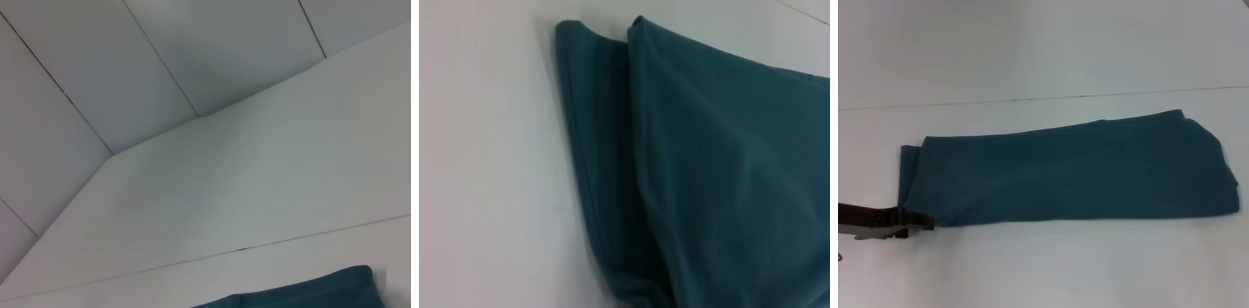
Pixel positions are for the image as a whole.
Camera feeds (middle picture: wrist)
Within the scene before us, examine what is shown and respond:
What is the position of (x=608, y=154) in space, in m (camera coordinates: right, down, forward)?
(-0.007, -0.001, 0.226)

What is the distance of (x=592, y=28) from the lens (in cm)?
25.5

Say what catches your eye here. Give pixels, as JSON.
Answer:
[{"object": "shirt", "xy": [727, 167]}]

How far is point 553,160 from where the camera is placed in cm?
20.9

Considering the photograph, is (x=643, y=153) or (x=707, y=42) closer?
(x=643, y=153)

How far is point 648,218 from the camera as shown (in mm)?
217

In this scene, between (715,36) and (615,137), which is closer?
(615,137)

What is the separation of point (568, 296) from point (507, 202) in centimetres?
5.4

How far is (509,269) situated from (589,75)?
0.400 ft

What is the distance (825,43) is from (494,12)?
0.372 metres

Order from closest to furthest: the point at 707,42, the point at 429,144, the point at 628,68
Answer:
the point at 429,144 < the point at 628,68 < the point at 707,42

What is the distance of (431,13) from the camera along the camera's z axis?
0.201 metres

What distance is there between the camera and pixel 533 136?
207mm

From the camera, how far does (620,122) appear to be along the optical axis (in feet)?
0.778

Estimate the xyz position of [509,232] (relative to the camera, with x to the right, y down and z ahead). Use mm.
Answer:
(-53, 36, 186)

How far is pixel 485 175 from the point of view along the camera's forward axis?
0.612ft

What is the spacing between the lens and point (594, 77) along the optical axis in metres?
0.241

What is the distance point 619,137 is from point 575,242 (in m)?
0.067
